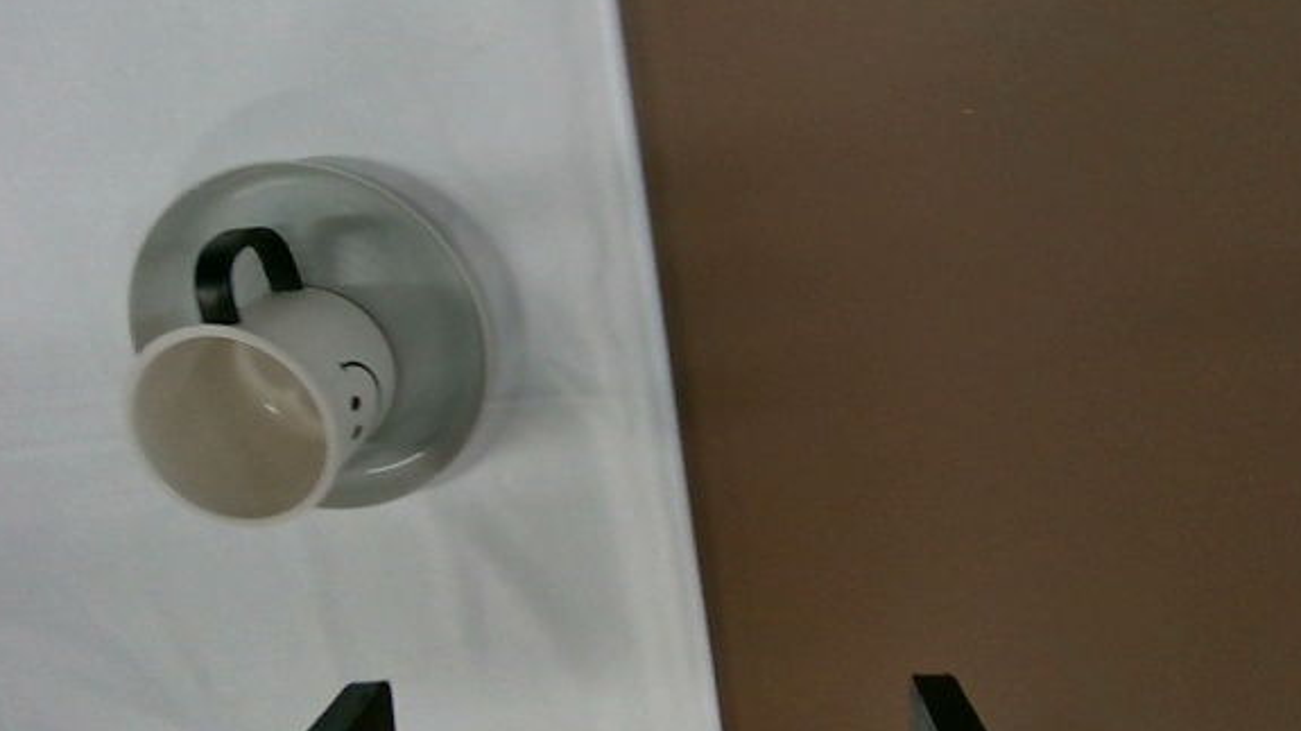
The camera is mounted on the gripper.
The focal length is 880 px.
In the robot's view, is the mug wider than 5 centimetres?
A) No B) Yes
Answer:
B) Yes
Horizontally speaking, does the gray plate at (444,299) need to move left or right to be in the middle of the image?
A) left B) right
Answer:
B) right
Which is it in the photo: is the mug up or down from the gray plate at (444,299)?
A) up B) down
Answer:
B) down
